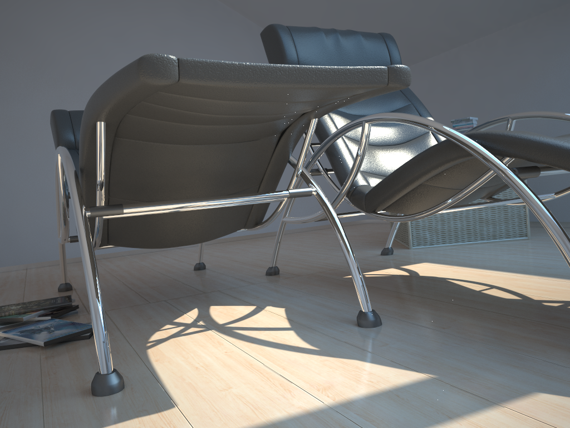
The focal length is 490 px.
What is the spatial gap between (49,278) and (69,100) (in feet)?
5.41

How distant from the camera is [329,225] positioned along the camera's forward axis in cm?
528

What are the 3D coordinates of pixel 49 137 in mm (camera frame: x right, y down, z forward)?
(-1934, -623, 4050)

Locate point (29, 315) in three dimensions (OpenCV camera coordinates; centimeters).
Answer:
(-98, 39, 190)

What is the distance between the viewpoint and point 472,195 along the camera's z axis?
1929 mm

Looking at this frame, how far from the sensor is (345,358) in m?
1.23

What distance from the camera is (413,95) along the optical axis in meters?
2.53

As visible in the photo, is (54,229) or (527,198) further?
(54,229)

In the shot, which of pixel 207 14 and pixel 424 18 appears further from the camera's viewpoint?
pixel 207 14

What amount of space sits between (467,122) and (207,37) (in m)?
2.65

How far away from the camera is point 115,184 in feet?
5.17

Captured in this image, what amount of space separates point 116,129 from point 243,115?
15.0 inches

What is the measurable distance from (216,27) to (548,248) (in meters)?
3.53

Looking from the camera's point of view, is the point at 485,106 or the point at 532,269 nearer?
the point at 532,269

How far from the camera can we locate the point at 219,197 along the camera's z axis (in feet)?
5.04

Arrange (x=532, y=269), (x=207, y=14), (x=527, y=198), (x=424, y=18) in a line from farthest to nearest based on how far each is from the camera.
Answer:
1. (x=207, y=14)
2. (x=424, y=18)
3. (x=532, y=269)
4. (x=527, y=198)

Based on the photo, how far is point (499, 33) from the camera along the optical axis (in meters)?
3.77

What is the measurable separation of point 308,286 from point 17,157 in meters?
2.95

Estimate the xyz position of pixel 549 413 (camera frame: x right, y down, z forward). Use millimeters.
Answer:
(462, 347, 861)

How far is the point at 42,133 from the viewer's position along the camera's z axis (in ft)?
13.2

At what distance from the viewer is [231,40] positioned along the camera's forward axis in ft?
15.7

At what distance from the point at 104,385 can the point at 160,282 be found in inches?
62.2

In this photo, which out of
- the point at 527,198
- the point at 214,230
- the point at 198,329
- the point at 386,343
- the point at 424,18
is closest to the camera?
the point at 527,198
